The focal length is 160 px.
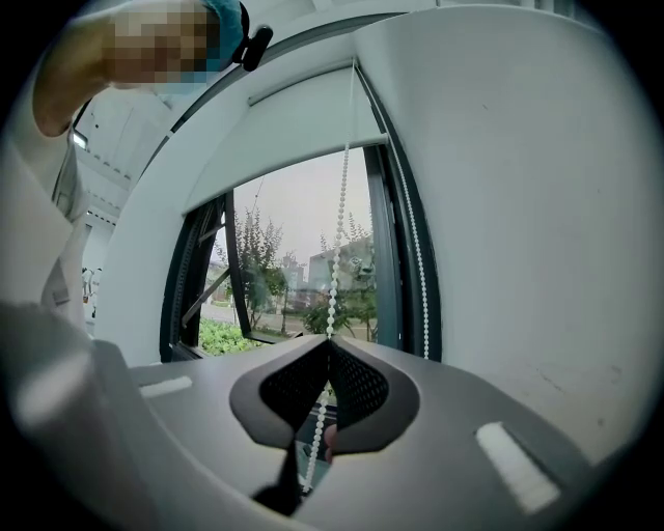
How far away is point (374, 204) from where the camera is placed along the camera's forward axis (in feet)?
0.920

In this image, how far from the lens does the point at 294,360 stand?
0.071 meters

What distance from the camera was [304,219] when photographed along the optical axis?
557 mm

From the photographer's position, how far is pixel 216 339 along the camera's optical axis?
740 millimetres

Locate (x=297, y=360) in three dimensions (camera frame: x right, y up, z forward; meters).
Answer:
(-0.019, -0.051, 0.072)

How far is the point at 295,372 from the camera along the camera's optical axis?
0.069 m

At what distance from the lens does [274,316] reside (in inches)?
24.72

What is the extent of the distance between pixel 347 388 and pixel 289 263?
0.541 metres

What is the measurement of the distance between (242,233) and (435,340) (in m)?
0.736

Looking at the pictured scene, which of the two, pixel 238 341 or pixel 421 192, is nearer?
pixel 421 192

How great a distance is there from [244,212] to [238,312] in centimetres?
46.4

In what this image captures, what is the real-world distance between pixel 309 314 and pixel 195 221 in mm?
591

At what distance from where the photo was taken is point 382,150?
12.17 inches

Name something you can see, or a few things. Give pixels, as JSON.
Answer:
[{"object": "chain", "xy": [338, 218]}, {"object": "white roller blind", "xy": [291, 119]}]

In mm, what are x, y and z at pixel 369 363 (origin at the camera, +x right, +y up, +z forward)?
(18, -51, 69)

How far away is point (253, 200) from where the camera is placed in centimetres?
60.4

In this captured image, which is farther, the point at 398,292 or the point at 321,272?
the point at 321,272

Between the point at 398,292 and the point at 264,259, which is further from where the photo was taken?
the point at 264,259
